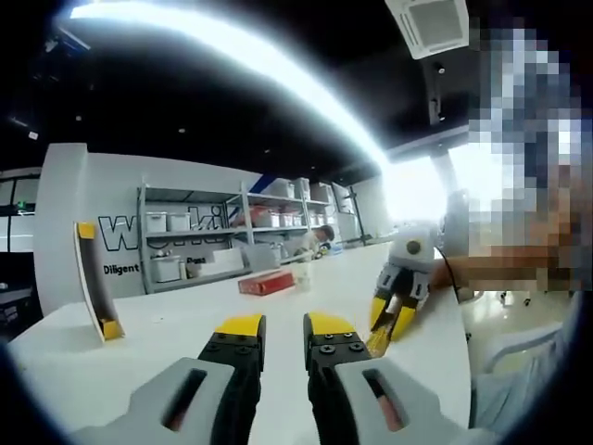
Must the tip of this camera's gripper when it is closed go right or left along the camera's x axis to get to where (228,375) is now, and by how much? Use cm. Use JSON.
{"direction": "left", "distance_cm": 2.0}

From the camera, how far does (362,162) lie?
176.51 inches

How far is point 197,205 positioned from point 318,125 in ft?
7.309

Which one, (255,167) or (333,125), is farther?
(255,167)

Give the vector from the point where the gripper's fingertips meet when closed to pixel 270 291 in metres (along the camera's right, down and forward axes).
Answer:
(-0.066, 0.166, 0.488)

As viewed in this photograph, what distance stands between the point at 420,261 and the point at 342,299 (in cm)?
22.2

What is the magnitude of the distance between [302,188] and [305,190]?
94mm

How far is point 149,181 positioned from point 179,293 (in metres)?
2.154

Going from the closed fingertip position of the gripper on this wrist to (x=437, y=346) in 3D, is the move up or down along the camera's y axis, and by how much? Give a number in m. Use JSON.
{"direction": "down", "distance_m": 0.090}

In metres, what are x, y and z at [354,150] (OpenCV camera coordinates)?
(1.356, -1.592, 3.875)

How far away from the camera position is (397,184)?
4.308 metres

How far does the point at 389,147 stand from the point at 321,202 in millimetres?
2096

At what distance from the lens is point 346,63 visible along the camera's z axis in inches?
63.68

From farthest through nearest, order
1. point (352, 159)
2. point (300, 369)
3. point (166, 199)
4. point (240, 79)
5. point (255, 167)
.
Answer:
point (352, 159) > point (255, 167) > point (166, 199) > point (240, 79) > point (300, 369)

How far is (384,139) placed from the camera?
3.522 meters

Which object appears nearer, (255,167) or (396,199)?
(255,167)

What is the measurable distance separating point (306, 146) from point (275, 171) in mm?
879

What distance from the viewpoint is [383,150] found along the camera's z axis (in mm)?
3976

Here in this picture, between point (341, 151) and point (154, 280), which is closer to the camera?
point (154, 280)

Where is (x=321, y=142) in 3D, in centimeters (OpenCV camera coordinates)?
(56.1, -150.7, 335.7)

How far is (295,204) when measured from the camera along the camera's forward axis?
12.551ft

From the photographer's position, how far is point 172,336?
307 mm

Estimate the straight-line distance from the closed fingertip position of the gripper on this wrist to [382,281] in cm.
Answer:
21.0

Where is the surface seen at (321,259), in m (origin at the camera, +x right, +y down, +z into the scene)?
(0.234, 0.270, 1.523)

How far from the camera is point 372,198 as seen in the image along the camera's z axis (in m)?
4.739

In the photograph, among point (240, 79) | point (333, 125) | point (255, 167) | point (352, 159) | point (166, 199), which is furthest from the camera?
point (352, 159)

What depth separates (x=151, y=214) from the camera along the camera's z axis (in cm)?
174.8
